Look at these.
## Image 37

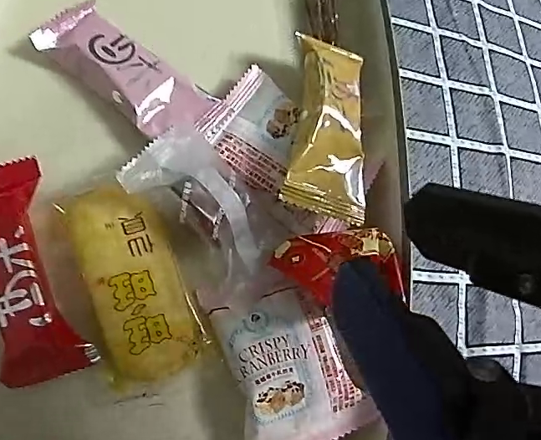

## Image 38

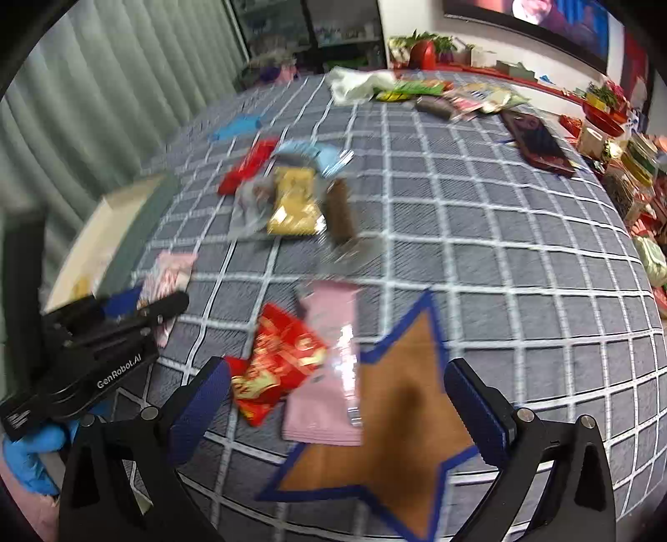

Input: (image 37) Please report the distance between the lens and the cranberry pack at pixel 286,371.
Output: 19.2 cm.
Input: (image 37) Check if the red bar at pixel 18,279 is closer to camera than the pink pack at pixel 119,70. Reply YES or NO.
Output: YES.
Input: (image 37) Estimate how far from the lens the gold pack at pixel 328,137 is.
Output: 20.5 cm.
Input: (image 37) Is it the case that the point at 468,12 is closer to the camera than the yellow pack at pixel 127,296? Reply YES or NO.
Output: NO.
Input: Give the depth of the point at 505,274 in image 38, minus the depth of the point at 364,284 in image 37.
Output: 4.1 cm.
